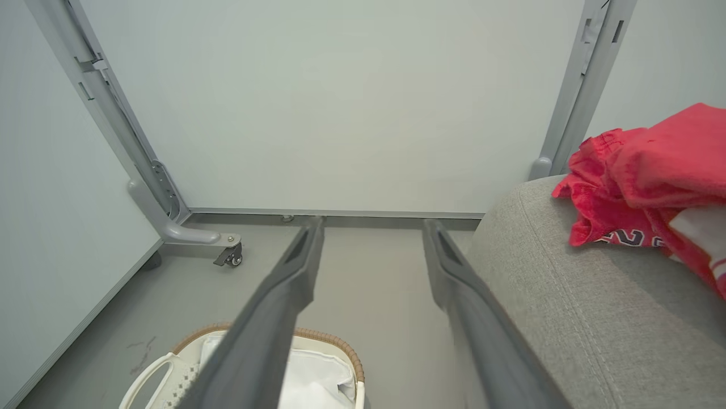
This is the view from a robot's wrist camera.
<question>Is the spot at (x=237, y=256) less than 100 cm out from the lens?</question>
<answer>yes</answer>
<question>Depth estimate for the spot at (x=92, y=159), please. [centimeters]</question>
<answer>It's 54.7 cm away.</answer>
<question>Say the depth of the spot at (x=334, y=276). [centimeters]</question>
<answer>68.4 cm.</answer>
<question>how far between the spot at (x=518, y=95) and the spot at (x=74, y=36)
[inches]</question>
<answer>Somewhere around 35.7 in.</answer>
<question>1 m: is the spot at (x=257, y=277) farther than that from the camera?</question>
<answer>no</answer>
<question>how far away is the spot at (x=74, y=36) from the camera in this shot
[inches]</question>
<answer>Roughly 20.9 in.</answer>
